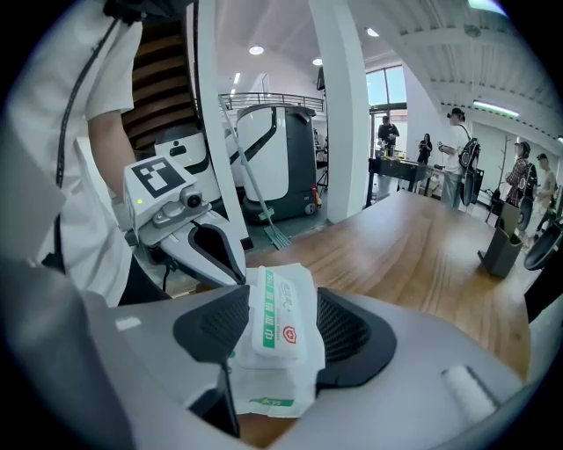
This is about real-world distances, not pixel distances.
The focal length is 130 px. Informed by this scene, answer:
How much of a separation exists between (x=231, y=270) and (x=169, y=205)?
4.25 inches

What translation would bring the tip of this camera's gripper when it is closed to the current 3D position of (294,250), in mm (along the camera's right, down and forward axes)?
(31, 8, 183)

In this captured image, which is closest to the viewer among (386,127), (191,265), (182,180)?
(191,265)

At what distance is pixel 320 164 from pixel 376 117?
18.410 ft

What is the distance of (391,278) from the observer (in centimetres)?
19.1

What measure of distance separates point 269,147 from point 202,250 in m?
1.070

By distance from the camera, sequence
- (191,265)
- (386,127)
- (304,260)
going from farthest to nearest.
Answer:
(386,127) → (304,260) → (191,265)

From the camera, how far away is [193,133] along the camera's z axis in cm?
99.7

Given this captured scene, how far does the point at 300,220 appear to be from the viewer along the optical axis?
51.75 inches

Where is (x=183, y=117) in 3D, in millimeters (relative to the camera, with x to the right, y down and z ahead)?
(-1391, -1468, 1281)

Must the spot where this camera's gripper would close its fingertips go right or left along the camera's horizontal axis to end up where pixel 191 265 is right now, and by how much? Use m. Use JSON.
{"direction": "left", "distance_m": 0.087}

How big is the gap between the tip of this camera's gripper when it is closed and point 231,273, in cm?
5.7

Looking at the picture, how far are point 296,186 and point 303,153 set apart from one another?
1.016 ft

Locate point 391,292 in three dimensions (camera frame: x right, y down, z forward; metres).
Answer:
(0.179, 0.116, 0.169)

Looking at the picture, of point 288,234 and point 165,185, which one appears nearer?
point 165,185

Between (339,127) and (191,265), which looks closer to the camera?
(191,265)

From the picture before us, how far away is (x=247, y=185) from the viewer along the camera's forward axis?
3.864ft

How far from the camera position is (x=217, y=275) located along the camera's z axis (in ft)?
0.407

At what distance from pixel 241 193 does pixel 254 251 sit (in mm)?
939

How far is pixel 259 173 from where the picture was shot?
106.4cm

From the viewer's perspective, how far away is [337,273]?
0.222 meters

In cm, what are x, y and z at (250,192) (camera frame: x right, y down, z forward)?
(-30.9, -27.7, 119.5)

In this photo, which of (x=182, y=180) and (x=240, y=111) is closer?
(x=182, y=180)

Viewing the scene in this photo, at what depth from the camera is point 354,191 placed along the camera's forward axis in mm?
936

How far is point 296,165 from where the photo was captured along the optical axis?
3.660ft

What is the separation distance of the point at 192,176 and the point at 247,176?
1.050 m

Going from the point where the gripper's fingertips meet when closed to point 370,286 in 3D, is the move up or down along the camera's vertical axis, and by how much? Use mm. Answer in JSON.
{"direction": "down", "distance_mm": 55}
